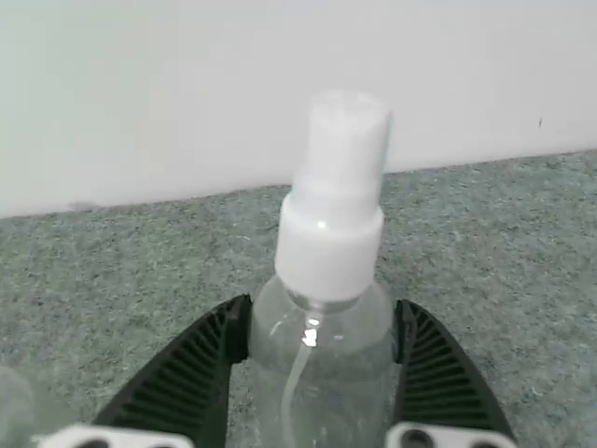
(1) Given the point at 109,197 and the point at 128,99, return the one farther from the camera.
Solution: the point at 109,197
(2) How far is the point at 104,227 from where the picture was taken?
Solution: 32.0 cm
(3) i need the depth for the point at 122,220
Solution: 32.4 cm
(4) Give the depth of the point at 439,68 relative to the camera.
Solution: 30.1 cm
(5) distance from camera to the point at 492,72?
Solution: 30.7 cm
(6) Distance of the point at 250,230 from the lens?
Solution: 30.9 cm
